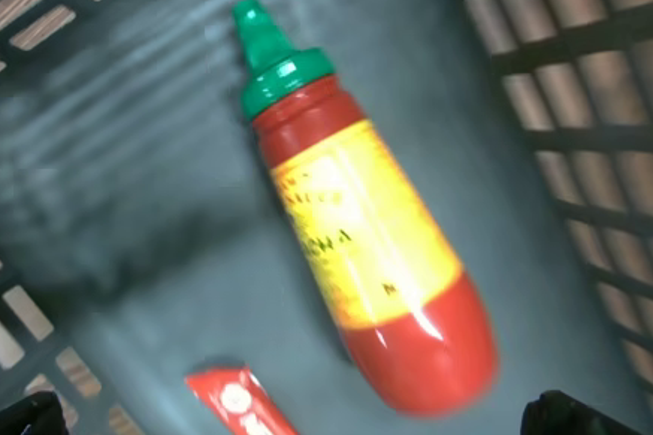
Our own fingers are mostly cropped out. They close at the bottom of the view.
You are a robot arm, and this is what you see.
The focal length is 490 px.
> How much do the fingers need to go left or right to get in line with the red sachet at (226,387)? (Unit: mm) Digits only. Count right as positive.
-39
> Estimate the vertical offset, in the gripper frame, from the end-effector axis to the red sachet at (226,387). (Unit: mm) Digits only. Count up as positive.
-103
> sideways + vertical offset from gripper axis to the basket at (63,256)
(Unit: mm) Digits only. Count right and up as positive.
(-115, -34)
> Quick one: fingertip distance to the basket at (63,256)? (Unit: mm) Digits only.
182
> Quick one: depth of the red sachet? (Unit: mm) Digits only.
250
